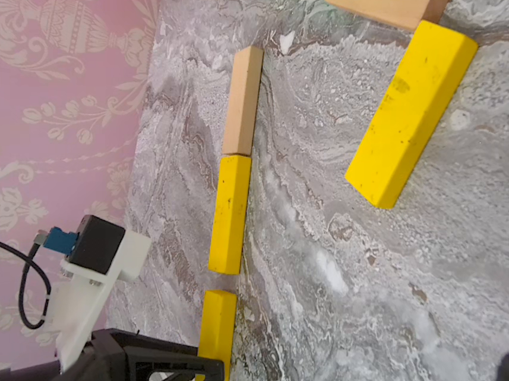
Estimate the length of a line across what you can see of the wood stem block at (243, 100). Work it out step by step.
True span ≈ 8.9 cm
Opposite edges: (236, 154), (250, 47)
Apparent span = √((250 − 236)² + (154 − 47)²) = 108 px
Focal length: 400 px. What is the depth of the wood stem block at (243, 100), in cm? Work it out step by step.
Depth = focal length × true span / apparent span = 400 × 8.9 / 108 = 33.0 cm
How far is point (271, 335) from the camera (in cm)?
28.1
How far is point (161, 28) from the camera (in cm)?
62.7
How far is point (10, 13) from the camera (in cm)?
58.4
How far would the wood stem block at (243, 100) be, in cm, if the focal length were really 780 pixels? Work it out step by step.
Depth = focal length × true span / apparent span = 780 × 8.9 / 108 = 64.3 cm
